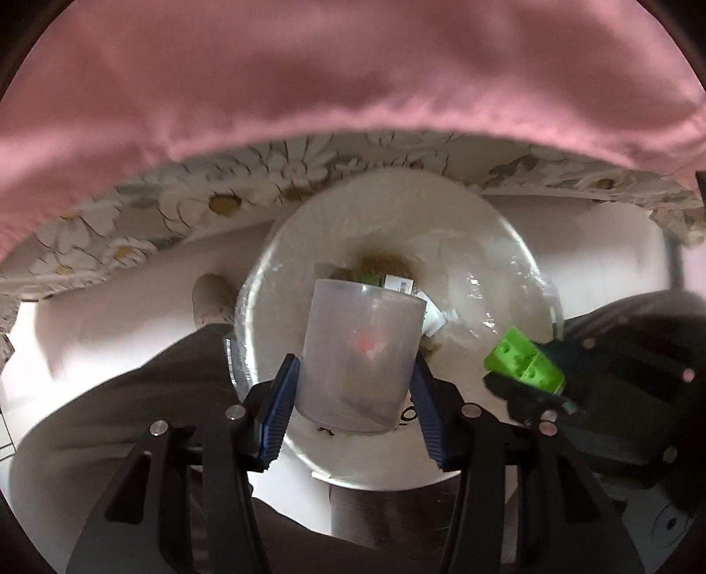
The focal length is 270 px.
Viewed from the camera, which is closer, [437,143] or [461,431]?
[461,431]

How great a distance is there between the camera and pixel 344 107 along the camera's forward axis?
2.58 inches

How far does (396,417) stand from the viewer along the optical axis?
10.1 cm

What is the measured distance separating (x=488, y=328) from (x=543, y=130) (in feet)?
0.714

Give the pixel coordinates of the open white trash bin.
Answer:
[264,283]

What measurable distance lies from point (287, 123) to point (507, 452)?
118 mm

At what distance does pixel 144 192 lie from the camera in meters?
0.114

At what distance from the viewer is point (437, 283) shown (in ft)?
1.012

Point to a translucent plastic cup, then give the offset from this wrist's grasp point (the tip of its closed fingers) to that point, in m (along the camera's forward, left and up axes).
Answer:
(359, 352), offset (-0.036, -0.001, 0.014)

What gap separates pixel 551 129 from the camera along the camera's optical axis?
7.5cm

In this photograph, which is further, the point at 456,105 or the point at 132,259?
the point at 132,259

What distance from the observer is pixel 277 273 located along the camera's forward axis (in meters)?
0.186

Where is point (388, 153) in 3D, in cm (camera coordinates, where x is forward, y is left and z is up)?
(15.8, -2.1, 9.1)

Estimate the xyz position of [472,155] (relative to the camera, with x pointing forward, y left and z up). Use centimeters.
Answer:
(15.6, -8.0, 9.5)

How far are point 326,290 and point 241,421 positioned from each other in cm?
5.5

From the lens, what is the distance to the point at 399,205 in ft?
0.717

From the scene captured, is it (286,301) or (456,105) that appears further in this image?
(286,301)

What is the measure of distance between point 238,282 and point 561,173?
0.468 metres

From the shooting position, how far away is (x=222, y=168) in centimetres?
11.9
